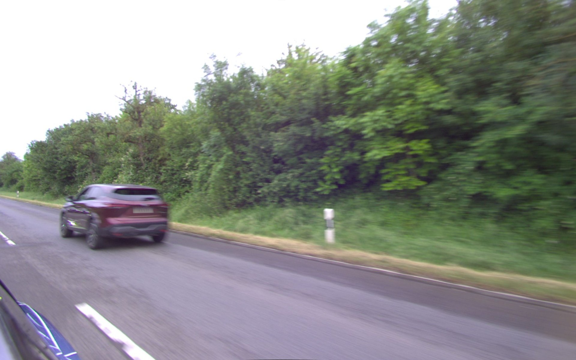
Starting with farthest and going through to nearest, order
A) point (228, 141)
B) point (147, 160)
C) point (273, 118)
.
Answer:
point (147, 160), point (228, 141), point (273, 118)

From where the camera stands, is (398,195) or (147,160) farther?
(147,160)

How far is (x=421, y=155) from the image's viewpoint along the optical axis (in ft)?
37.8

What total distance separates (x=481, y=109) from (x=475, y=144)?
1.04 metres

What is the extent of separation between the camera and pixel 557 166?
7940mm

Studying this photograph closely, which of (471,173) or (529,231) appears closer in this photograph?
(529,231)

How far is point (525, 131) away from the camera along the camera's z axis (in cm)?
700

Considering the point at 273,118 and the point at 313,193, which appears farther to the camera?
the point at 273,118

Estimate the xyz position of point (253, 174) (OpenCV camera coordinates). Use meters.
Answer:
(-1.40, -0.21, 13.92)

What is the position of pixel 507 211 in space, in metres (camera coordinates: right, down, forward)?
(6.22, 0.88, 8.32)

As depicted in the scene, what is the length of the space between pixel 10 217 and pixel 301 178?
14869 mm

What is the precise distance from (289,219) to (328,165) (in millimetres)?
2525

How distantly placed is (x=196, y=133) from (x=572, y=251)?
48.4ft

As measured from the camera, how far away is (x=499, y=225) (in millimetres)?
7672

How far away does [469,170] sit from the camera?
8.74 m

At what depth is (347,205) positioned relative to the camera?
38.2ft

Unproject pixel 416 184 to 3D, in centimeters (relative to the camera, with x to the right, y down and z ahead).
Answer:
(448, 19, 1009)

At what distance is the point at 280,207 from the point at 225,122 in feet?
17.5

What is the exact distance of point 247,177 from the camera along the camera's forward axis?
47.0 ft

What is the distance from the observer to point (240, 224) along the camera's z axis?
1120cm

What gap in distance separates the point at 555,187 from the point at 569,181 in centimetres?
36

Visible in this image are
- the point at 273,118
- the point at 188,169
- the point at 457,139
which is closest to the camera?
the point at 457,139

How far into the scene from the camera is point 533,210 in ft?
25.2
